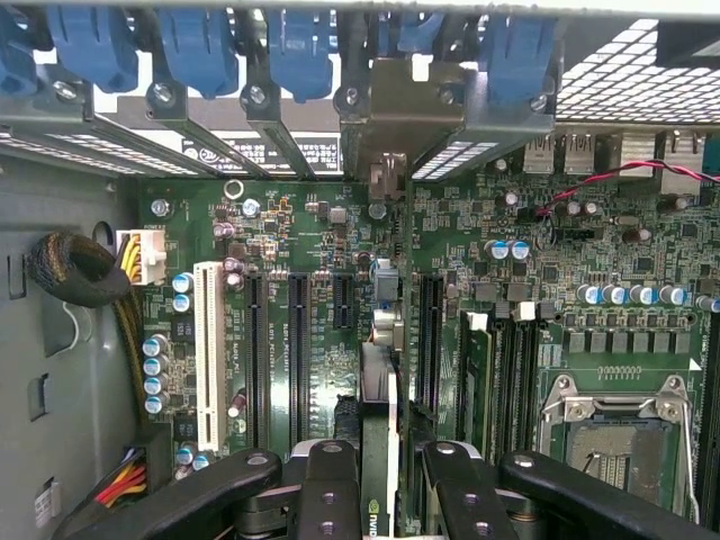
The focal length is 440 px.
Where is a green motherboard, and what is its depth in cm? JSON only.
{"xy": [325, 338], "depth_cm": 21.2}
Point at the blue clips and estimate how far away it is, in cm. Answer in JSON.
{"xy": [304, 51], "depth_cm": 8.3}
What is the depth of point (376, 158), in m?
0.146
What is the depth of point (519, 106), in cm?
9.6
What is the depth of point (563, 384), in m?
0.216
